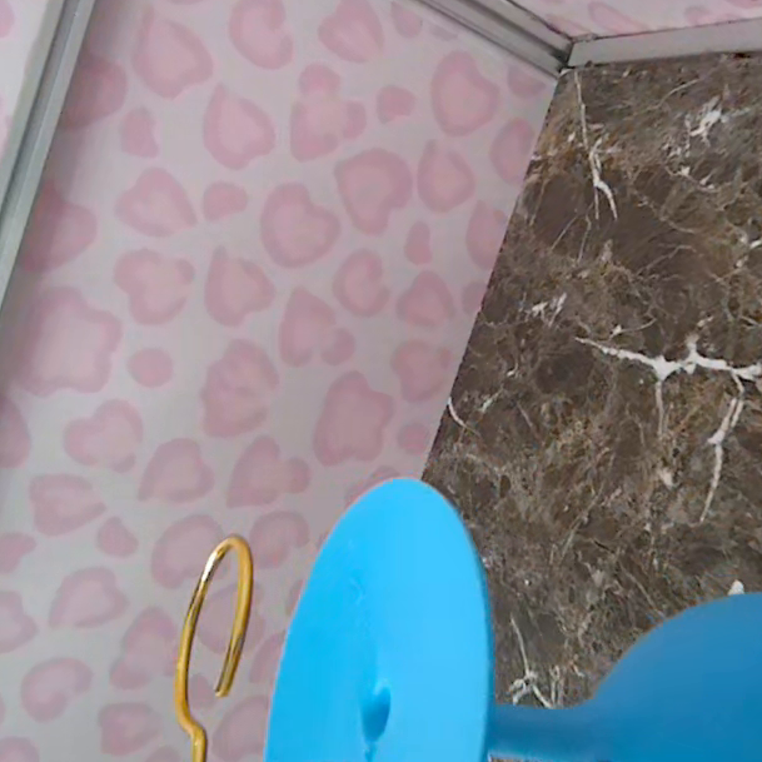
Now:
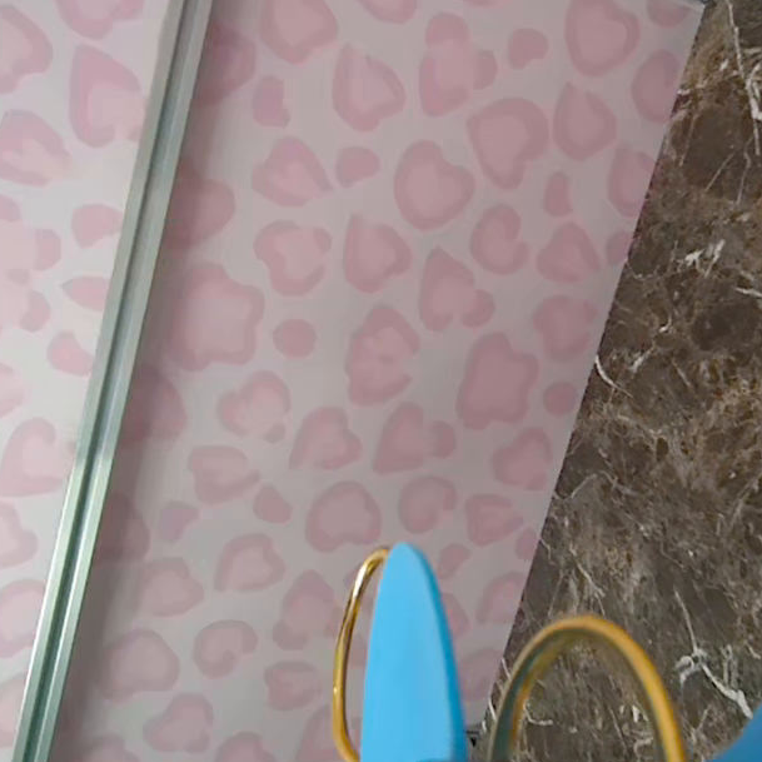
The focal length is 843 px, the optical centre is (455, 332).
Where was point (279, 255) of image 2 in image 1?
[140, 284]
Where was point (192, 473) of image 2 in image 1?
[31, 502]
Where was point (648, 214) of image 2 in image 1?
[501, 267]
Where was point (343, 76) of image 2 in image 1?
[215, 115]
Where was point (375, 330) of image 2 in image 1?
[234, 364]
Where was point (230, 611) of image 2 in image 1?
[65, 648]
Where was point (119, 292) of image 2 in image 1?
out of view
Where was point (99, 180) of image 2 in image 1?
out of view
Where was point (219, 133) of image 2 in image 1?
[84, 158]
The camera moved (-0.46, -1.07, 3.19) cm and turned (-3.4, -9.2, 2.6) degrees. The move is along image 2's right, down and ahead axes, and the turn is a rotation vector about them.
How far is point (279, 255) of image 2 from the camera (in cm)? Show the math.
Match in image 1: (140, 284)
Lens distortion: small
Corrected for the turn = (140, 284) rotated by (3.4, 9.2, -2.6) degrees = (283, 248)
Shift in y = 248 - 255 = -7 px, too small to triangulate
Depth by eye ≈ 71.0 cm
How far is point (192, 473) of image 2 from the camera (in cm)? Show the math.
Match in image 1: (31, 502)
Lens distortion: small, but non-square pixels can throw off triangulation
Depth by eye ≈ 73.7 cm
